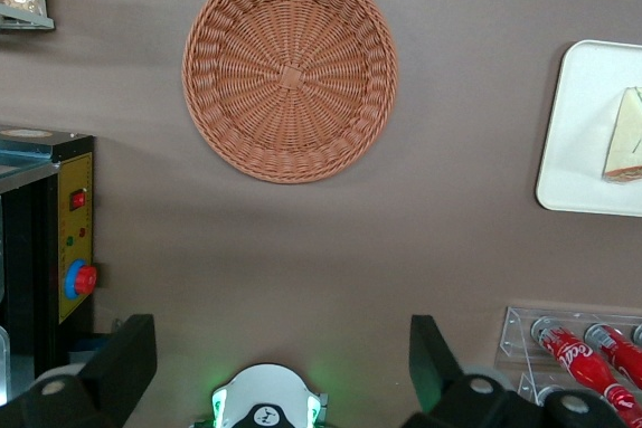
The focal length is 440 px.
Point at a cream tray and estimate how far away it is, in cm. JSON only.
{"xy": [589, 123], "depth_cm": 67.9}
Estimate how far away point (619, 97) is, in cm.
67.2
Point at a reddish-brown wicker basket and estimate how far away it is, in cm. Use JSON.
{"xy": [290, 73], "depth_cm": 63.0}
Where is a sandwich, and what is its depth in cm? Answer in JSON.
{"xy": [640, 136], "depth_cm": 64.1}
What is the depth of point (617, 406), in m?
0.578
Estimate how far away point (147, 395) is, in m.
0.754
